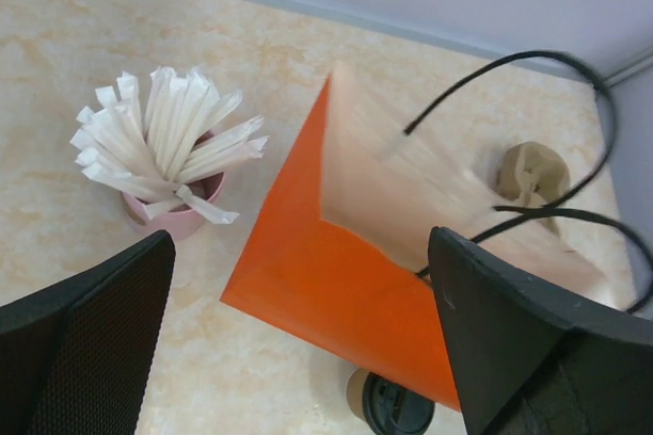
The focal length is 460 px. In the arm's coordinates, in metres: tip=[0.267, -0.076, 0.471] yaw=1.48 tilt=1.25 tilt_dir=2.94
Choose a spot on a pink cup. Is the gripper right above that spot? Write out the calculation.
Pink cup: at (181, 221)
Where the gripper would land: (178, 323)
Offset right in the picture: about -0.015 m
Offset up in the picture: about 0.095 m
Picture right, in the arm's axes = (cos(yaw), sin(yaw)) = (cos(1.48), sin(1.48)) = (0.091, 0.996)
Picture up, in the arm's axes = (-sin(yaw), cos(yaw)) = (-0.996, 0.091)
Move = offset right * picture right + offset up * picture up = -0.015 * (0.091, 0.996) + 0.095 * (-0.996, 0.091) = (-0.096, -0.006) m
Target = tip + move = (0.267, -0.076) + (-0.096, -0.006) = (0.171, -0.082) m
Distance to move = sqrt((-0.096)^2 + (-0.006)^2) = 0.096 m
Lined up (within 0.02 m)? 0.096 >= 0.02, so no
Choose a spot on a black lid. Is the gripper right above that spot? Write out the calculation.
Black lid: at (398, 411)
Where the gripper would land: (178, 323)
Offset right in the picture: about 0.240 m
Offset up in the picture: about -0.094 m
Picture right, in the arm's axes = (cos(yaw), sin(yaw)) = (cos(1.48), sin(1.48)) = (0.091, 0.996)
Picture up, in the arm's axes = (-sin(yaw), cos(yaw)) = (-0.996, 0.091)
Move = offset right * picture right + offset up * picture up = 0.240 * (0.091, 0.996) + (-0.094) * (-0.996, 0.091) = (0.115, 0.230) m
Target = tip + move = (0.267, -0.076) + (0.115, 0.230) = (0.382, 0.154) m
Distance to move = sqrt(0.115^2 + 0.230^2) = 0.257 m
Lined up (within 0.02 m)? 0.257 >= 0.02, so no
